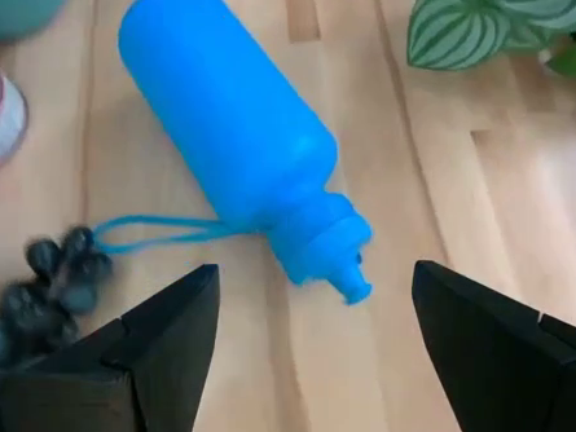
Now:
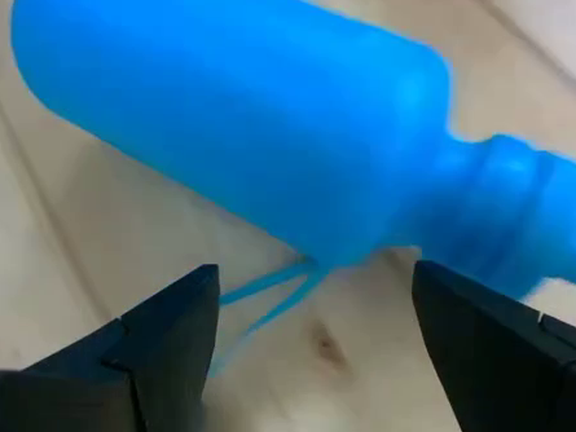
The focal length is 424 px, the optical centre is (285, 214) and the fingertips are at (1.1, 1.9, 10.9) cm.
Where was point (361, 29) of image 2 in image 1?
[298, 112]
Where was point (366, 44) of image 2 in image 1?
[293, 119]
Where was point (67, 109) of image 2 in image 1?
[135, 73]
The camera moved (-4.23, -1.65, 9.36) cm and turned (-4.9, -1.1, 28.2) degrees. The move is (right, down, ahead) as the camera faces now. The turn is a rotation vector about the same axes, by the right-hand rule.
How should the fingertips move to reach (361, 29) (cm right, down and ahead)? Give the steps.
In image 1: (298, 112)
Lens distortion: small
Without the rotation = (298, 112) rotated by (4.9, 1.1, -28.2) degrees = (246, 78)
Shift in x = 246 − 361 = -115 px
Pixels from centre = 246 − 285 = -39 px
Depth = (focal length × move right − pixels from centre × move ahead) ÷ shift = (424 × (-4.23) − (-39) × 9.36) ÷ (-115) = (-1793.52 − (-365.04)) ÷ (-115) = -1428.48 ÷ (-115) = 12.4 cm
Right of the camera = (x − centre x) × depth ÷ focal length = (361 − 285) × 12.4 ÷ 424 = 2.2 cm
Down from the camera = (y − centre y) × depth ÷ focal length = (29 − 214) × 12.4 ÷ 424 = -5.4 cm
Offset = (right, down, depth) − fingertips = (2.2, -5.4, 12.4) − (1.1, 1.9, 10.9) = (1.1, -7.3, 1.5) cm
Between the fingers? no
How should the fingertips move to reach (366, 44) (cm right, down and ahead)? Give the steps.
In image 1: (293, 119)
Lens distortion: small
Without the rotation = (293, 119) rotated by (4.9, 1.1, -28.2) degrees = (245, 87)
Shift in x = 245 − 366 = -121 px
Pixels from centre = 245 − 285 = -40 px
Depth = (focal length × move right − pixels from centre × move ahead) ÷ shift = (424 × (-4.23) − (-40) × 9.36) ÷ (-121) = (-1793.52 − (-374.4)) ÷ (-121) = -1419.12 ÷ (-121) = 11.7 cm
Right of the camera = (x − centre x) × depth ÷ focal length = (366 − 285) × 11.7 ÷ 424 = 2.2 cm
Down from the camera = (y − centre y) × depth ÷ focal length = (44 − 214) × 11.7 ÷ 424 = -4.7 cm
Offset = (right, down, depth) − fingertips = (2.2, -4.7, 11.7) − (1.1, 1.9, 10.9) = (1.1, -6.6, 0.8) cm
Between the fingers? no
